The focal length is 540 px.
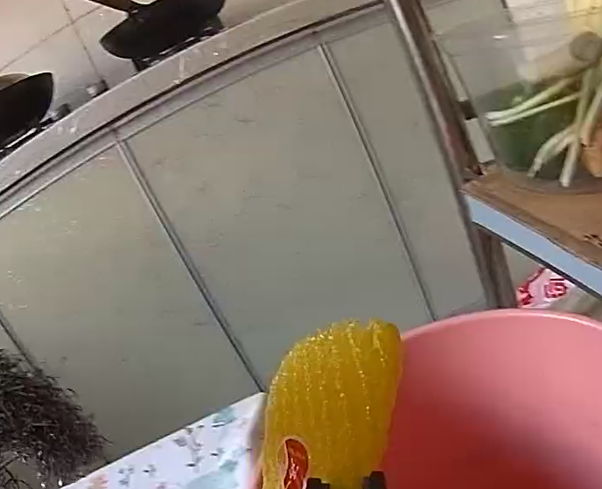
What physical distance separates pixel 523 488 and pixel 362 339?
0.277 meters

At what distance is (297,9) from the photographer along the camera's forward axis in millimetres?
905

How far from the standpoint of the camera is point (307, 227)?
103.1 cm

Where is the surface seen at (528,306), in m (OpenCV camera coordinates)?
(0.396, 0.099, 0.882)

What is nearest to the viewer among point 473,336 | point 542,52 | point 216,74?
point 473,336

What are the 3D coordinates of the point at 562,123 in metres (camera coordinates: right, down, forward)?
(0.203, -0.105, 0.389)

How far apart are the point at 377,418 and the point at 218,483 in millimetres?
249

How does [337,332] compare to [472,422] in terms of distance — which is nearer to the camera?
[337,332]

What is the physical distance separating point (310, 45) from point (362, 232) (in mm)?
375

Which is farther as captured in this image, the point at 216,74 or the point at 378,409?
the point at 216,74

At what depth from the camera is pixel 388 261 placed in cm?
107.8

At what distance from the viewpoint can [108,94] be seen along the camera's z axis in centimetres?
89.1

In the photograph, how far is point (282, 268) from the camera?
1.045 m

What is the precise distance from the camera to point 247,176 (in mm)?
986

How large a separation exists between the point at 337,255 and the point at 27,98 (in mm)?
784

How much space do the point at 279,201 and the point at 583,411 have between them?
77.5cm

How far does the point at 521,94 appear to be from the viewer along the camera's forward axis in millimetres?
410

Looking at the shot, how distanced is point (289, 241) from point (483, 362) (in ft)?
2.414

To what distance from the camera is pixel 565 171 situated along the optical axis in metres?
0.404

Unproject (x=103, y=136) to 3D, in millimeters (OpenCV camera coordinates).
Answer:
(-353, -206, 919)

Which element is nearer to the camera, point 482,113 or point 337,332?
point 337,332

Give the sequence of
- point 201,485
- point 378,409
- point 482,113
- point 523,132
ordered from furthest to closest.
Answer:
point 482,113, point 523,132, point 201,485, point 378,409

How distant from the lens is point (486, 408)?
0.321 m
